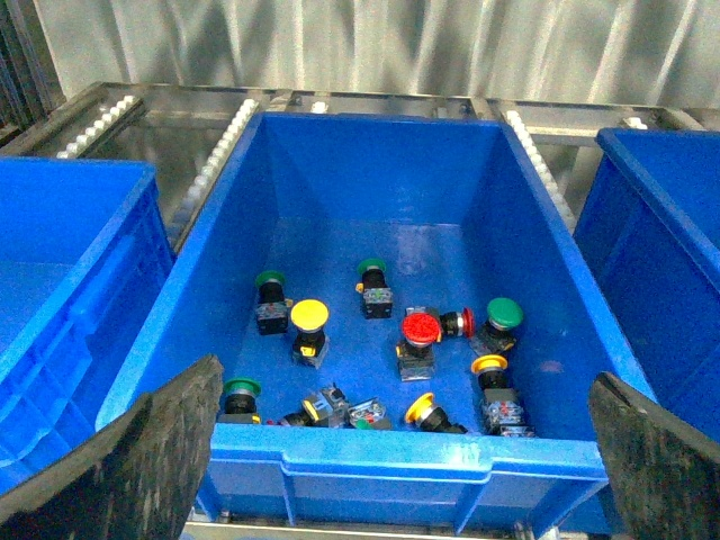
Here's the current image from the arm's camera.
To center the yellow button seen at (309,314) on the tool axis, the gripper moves 6 centimetres left and 20 centimetres down.
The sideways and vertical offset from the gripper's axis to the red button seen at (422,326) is 6 centimetres right and 21 centimetres down.
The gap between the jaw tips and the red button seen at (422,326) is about 37 centimetres.
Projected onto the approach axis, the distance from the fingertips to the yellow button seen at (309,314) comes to 31 centimetres.
